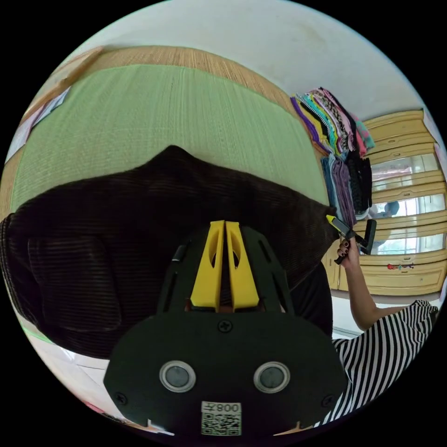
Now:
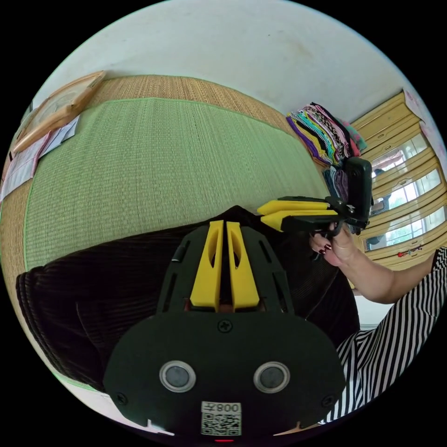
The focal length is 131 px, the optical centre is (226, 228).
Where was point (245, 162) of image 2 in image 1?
[214, 132]
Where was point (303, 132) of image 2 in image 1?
[305, 113]
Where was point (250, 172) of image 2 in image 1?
[216, 143]
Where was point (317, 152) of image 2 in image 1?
[318, 136]
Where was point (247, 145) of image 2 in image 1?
[223, 116]
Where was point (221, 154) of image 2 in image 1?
[188, 124]
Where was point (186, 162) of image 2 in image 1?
[149, 132]
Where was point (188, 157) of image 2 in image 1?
[152, 128]
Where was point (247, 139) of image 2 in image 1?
[227, 111]
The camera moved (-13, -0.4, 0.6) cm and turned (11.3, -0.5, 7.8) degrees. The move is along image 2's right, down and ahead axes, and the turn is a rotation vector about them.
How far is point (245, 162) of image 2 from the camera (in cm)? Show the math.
Same point in image 1: (214, 132)
Lens distortion: too large to triangulate
Depth ~ 38.7 cm
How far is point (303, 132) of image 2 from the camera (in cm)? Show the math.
Same point in image 1: (305, 113)
Lens distortion: too large to triangulate
Depth ~ 75.5 cm
